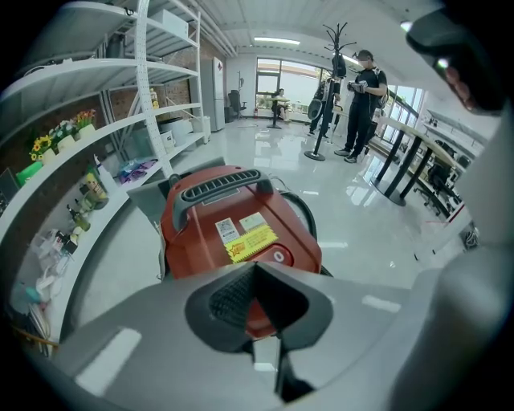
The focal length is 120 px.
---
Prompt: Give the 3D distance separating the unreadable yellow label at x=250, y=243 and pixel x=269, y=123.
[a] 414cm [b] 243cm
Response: a

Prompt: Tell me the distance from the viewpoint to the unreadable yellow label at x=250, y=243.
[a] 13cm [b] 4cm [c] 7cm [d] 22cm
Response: a

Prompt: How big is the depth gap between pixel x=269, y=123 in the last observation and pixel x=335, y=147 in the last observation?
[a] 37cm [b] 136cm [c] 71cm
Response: b

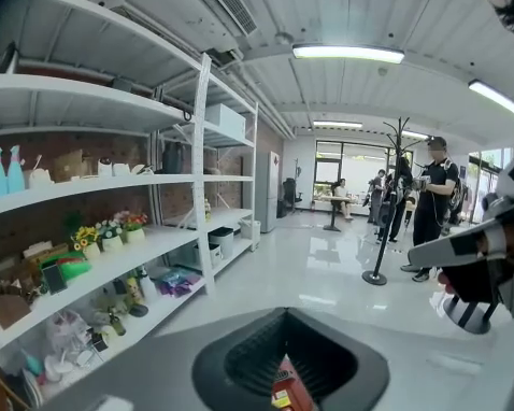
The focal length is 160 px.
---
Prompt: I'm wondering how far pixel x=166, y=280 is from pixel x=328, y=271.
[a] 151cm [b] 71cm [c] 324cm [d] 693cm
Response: a

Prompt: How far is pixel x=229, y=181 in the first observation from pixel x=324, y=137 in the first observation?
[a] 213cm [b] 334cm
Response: b

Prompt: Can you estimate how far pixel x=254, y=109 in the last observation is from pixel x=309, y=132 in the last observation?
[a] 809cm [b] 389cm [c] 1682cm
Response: b

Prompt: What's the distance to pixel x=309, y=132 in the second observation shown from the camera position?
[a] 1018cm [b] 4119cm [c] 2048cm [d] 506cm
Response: d

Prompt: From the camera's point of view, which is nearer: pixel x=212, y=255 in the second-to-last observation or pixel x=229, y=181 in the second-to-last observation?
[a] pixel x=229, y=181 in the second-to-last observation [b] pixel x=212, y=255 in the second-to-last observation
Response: b

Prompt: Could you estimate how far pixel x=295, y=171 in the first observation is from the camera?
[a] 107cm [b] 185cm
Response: a

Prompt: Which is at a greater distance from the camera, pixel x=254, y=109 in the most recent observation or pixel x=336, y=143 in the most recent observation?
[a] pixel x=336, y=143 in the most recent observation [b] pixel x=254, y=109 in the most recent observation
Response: a

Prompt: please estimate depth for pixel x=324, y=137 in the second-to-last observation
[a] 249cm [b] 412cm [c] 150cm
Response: a

